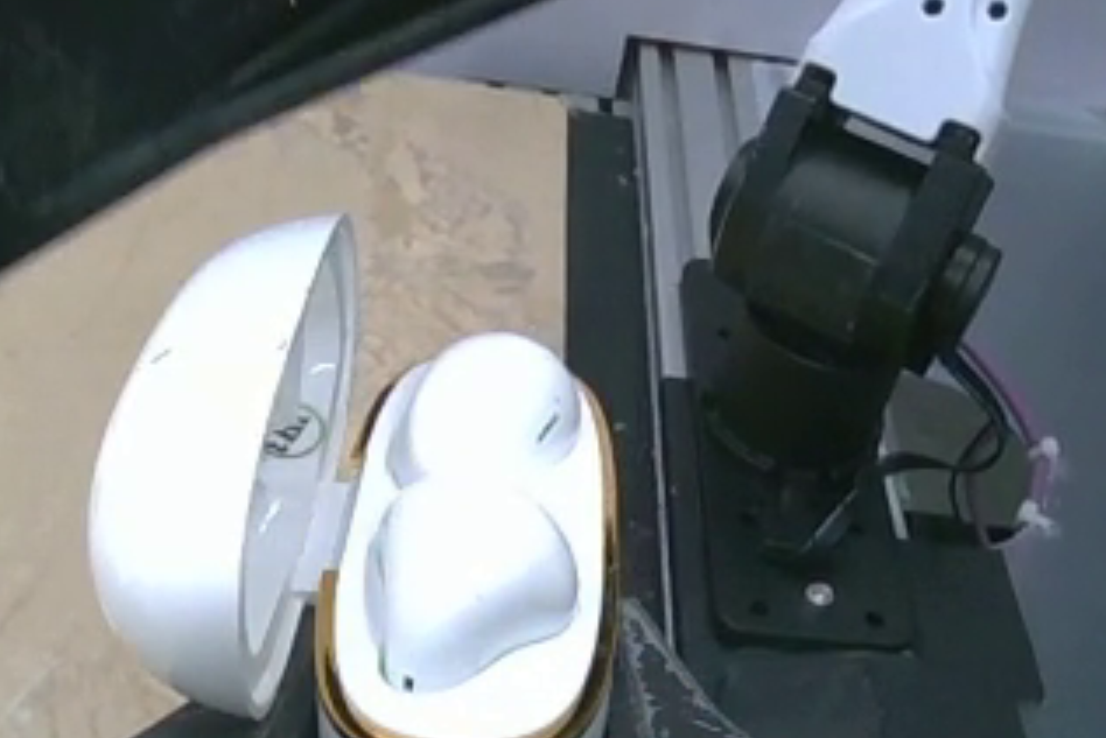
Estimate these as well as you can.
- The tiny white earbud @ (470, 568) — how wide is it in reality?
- Approx. 16 mm.
